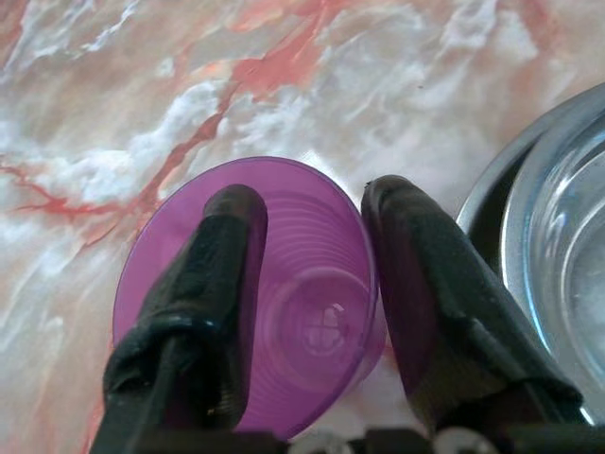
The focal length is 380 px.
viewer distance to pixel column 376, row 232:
9.2 cm
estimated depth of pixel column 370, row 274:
9.3 cm
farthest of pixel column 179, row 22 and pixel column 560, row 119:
pixel column 179, row 22
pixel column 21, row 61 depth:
37.2 cm
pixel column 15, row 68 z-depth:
37.0 cm
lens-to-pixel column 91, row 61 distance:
32.8 cm
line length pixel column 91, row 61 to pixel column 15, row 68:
10.6 cm
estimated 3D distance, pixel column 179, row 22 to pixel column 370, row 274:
30.3 cm
